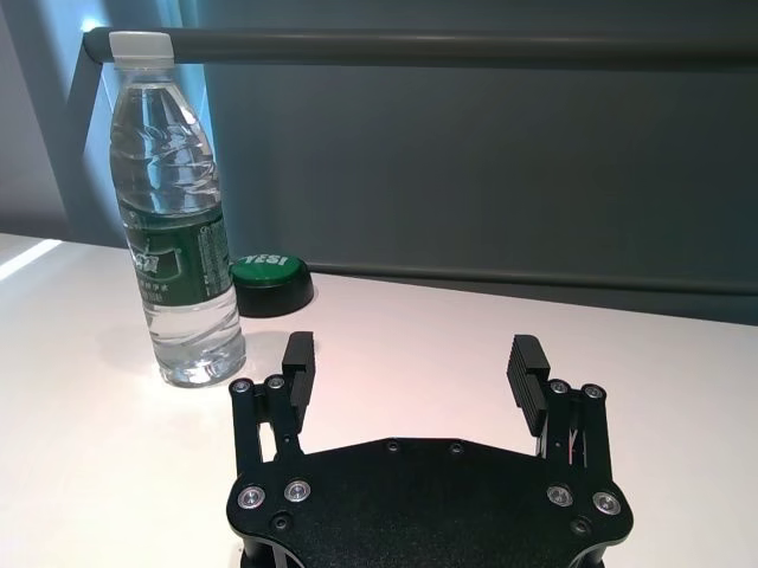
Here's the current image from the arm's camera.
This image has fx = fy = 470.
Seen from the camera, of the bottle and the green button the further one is the green button.
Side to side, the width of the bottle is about 56 mm.
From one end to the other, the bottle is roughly 215 mm.
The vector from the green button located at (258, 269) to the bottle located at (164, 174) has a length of 174 mm.
